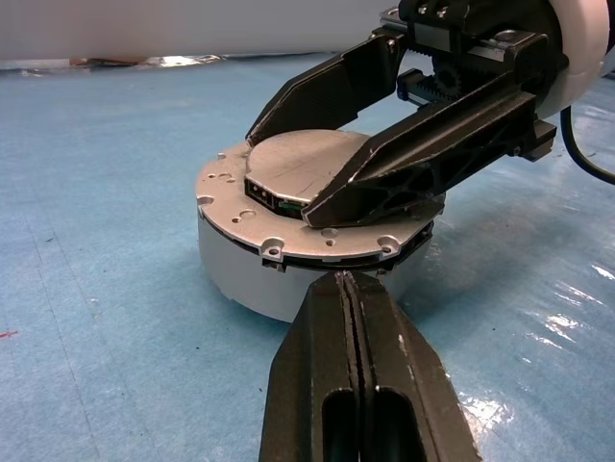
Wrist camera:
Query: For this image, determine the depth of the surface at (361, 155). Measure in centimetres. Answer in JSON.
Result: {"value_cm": 11.0}
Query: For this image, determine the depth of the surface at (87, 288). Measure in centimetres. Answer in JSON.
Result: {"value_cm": 14.7}
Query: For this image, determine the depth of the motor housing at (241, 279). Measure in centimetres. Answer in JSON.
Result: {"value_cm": 11.7}
